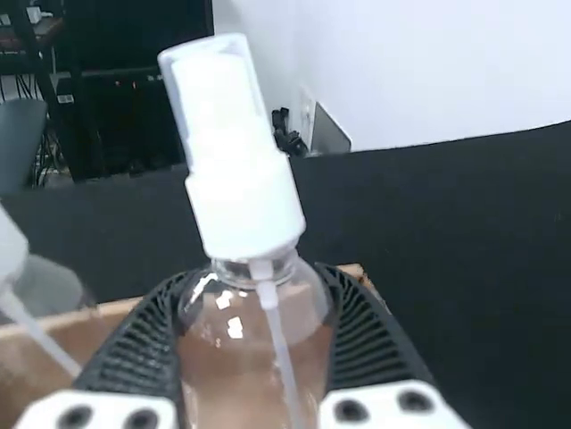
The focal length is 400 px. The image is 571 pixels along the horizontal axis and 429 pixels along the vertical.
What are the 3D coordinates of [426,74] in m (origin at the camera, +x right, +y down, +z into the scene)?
(0.234, -0.214, 0.648)

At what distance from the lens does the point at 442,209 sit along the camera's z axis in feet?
0.91

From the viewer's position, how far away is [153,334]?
0.10m

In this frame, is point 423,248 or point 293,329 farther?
point 423,248

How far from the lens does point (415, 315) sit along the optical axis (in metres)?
0.21

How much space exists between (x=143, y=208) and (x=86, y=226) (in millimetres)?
44

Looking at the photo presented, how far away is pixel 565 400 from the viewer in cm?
17.3

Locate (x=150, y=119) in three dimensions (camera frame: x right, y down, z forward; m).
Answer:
(-0.448, -0.312, 1.405)

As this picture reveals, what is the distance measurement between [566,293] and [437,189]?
0.10 m

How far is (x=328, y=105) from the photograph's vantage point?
1000 mm

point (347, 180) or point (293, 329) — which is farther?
point (347, 180)

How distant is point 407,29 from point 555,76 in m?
0.28

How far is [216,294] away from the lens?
0.10 metres

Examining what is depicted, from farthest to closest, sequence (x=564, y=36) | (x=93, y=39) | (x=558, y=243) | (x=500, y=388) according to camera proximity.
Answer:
(x=93, y=39) → (x=564, y=36) → (x=558, y=243) → (x=500, y=388)

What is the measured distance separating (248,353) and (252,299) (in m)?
0.01

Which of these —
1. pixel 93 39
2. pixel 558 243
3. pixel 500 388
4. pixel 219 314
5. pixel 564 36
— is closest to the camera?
pixel 219 314

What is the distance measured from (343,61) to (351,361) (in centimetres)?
88.5

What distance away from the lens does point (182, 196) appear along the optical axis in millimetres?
346

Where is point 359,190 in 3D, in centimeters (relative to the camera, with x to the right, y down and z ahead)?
(5.9, -1.4, 30.0)

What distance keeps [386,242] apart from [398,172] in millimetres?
81

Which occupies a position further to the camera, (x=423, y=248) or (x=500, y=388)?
(x=423, y=248)

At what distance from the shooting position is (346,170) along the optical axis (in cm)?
32.4

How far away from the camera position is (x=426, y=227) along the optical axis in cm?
26.5
